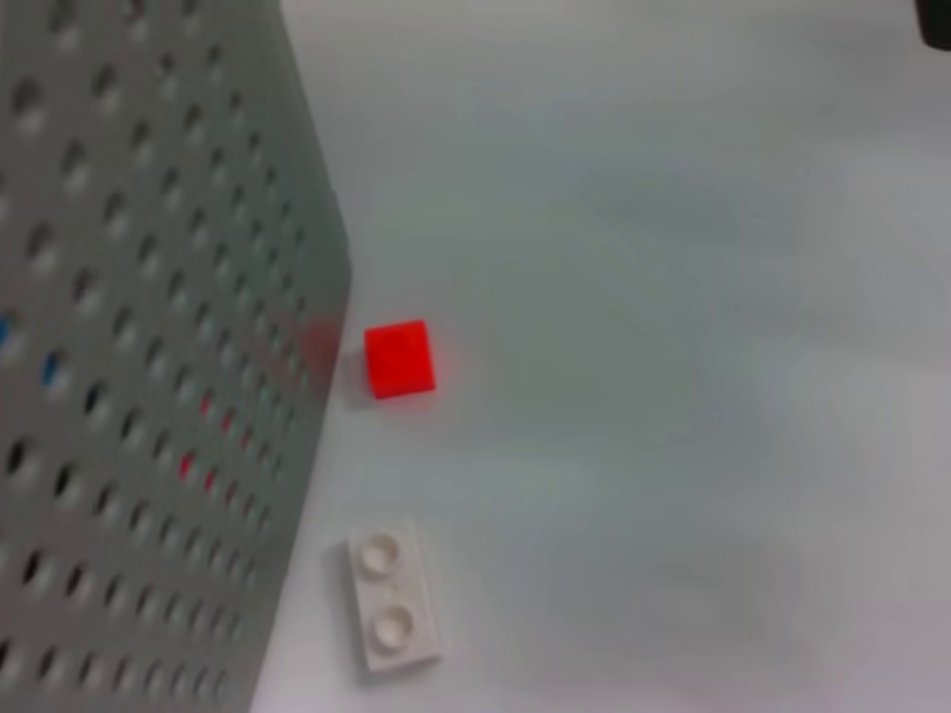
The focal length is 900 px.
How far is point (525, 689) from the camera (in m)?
0.201
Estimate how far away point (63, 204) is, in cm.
10.0
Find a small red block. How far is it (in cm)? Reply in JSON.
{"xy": [397, 348], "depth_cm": 22.3}
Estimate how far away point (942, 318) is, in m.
0.226
